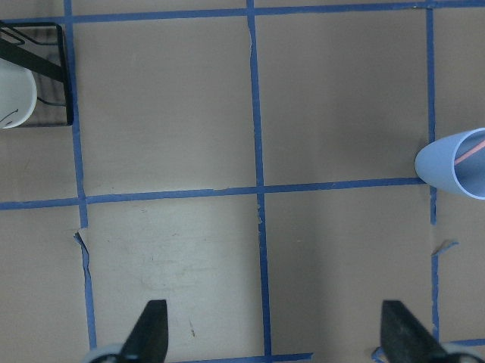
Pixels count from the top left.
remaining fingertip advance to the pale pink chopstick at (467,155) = 28.0 cm
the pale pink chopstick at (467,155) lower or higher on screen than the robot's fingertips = higher
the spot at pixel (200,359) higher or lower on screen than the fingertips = lower
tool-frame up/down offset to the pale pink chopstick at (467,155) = 6.0 cm up
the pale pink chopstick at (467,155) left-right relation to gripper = right
